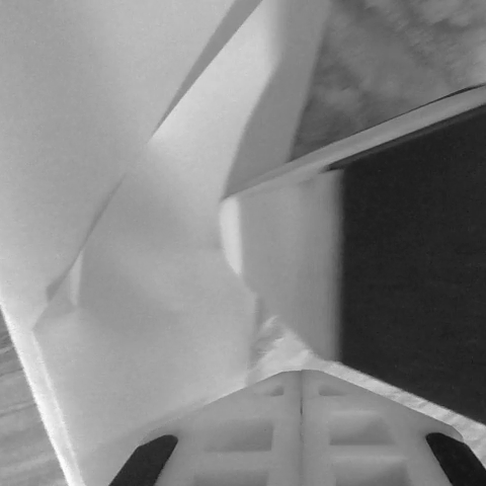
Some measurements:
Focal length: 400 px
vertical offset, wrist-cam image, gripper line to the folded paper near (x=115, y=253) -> 3.4 centimeters up
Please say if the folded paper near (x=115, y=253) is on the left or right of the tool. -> left
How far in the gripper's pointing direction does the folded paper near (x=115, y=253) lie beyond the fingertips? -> 0.5 centimeters
